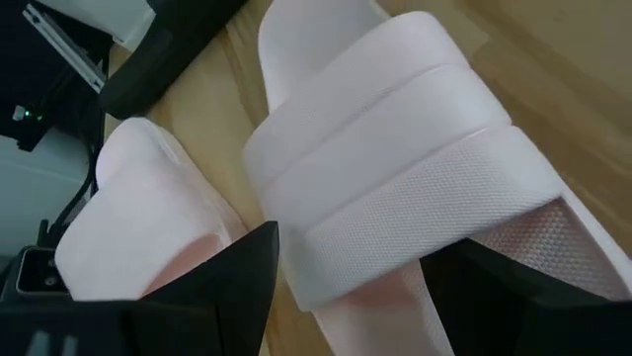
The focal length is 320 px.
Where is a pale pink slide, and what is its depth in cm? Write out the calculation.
Location: (396, 168)
Endpoints: (288, 281), (503, 108)
Size in pixels = √((503 - 288)² + (281 - 108)²) = 276 px
True size ≈ 9.3 cm
Depth = focal length × true size / size in pixels = 320 × 9.3 / 276 = 10.8 cm
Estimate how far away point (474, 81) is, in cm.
10.0
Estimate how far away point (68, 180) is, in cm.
258.8
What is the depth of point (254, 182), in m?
0.136
